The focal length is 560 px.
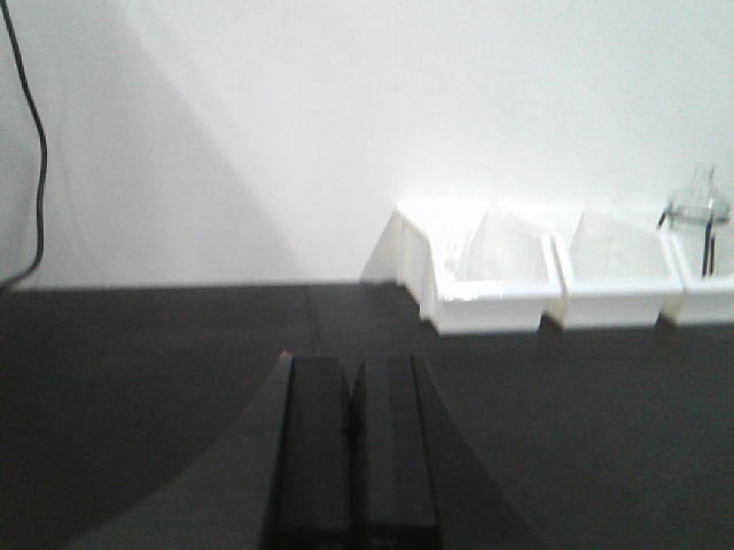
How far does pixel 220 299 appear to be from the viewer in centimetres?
76.9

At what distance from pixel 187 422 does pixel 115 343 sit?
0.629 ft

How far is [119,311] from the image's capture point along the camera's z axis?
0.72 meters

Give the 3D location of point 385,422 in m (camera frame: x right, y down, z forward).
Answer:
(0.005, 0.028, 0.092)

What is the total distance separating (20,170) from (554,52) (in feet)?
2.49

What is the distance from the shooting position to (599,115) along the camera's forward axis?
0.88 m

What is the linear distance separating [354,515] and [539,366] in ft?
1.91

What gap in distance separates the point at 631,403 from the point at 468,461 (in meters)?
0.54

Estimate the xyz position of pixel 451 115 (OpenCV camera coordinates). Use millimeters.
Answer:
(140, -198, 835)

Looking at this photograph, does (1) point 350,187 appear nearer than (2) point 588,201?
Yes

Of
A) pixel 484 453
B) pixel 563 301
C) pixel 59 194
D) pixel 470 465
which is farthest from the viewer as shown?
pixel 59 194

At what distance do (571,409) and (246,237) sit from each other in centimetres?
49.5

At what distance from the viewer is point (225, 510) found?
0.226ft

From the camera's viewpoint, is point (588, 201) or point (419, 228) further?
point (588, 201)

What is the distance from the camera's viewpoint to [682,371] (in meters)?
0.62

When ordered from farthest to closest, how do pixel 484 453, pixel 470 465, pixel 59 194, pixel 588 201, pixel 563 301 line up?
pixel 588 201 > pixel 59 194 > pixel 563 301 > pixel 484 453 > pixel 470 465

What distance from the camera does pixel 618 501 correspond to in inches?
16.37

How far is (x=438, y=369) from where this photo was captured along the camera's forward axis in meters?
0.60

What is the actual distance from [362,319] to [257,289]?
179 millimetres

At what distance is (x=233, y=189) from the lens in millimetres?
806

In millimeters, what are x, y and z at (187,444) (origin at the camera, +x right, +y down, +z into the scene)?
(-136, 157, 461)

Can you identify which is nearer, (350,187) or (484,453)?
(484,453)

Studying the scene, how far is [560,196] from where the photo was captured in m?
0.90
